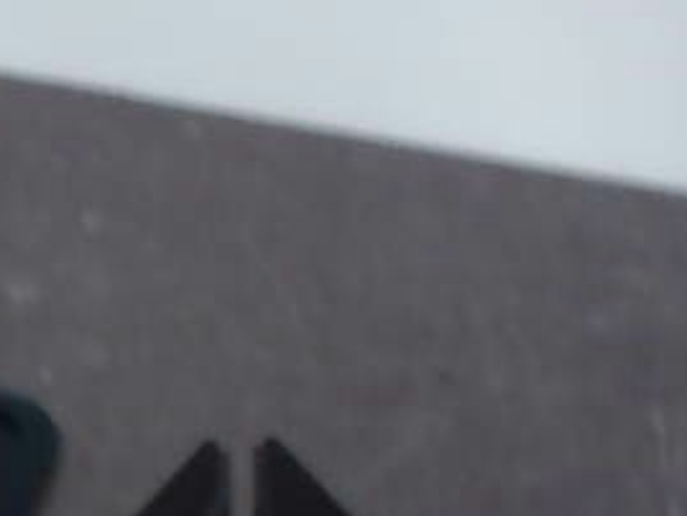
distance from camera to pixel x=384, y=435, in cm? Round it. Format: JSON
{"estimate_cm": 46}
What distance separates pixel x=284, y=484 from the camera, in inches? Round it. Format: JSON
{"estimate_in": 4}
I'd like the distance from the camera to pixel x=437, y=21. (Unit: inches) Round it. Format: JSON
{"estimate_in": 28}
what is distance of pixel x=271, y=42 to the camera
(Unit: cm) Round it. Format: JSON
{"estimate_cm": 71}
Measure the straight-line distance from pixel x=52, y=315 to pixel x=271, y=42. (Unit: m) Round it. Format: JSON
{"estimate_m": 0.29}
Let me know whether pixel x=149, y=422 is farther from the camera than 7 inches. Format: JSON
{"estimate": true}
